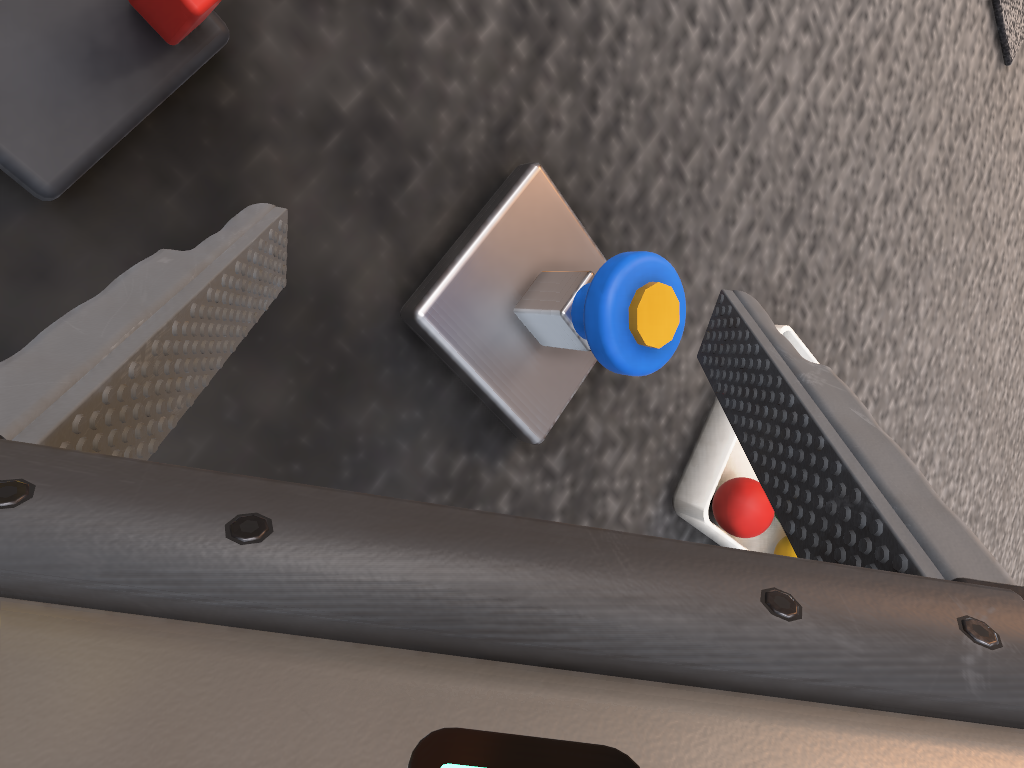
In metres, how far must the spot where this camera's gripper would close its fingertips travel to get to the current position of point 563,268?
0.10

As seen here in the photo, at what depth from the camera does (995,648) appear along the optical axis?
0.08 m

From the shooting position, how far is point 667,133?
35.9cm

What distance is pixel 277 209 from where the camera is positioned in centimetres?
19.1

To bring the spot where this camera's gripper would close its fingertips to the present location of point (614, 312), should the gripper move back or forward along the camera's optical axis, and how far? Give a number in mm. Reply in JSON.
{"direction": "forward", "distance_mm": 31}

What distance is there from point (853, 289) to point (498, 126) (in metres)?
0.33

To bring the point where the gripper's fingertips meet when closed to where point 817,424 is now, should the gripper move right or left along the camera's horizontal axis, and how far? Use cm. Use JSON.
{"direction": "right", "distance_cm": 6.6}

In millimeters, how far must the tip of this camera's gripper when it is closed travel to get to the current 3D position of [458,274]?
67

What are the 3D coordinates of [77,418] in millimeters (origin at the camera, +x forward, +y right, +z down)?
(101, -64, 5)

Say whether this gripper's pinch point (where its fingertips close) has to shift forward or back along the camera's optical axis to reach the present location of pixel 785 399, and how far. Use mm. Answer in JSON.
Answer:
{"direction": "back", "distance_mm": 52}

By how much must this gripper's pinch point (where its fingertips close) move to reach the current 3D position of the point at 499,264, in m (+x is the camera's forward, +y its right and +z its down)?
(0.075, -0.003, -0.020)

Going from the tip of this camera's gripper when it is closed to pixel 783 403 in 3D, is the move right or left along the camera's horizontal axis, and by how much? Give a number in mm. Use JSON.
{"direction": "right", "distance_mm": 65}

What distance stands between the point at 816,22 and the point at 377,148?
0.33 m

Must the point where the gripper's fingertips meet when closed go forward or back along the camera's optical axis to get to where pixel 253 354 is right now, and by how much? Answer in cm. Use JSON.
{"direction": "forward", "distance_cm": 3.6}

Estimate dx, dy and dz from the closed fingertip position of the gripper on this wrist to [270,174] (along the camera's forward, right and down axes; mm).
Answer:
(32, -82, -44)

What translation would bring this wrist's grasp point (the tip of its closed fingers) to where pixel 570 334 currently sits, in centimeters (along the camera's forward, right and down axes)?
(6.6, 2.6, 1.0)

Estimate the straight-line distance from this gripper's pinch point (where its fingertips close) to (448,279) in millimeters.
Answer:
66

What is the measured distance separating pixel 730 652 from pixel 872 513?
64 mm

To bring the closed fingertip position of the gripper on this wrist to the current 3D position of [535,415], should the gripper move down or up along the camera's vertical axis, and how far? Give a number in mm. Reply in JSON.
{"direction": "down", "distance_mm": 43}

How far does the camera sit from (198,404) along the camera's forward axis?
0.23m
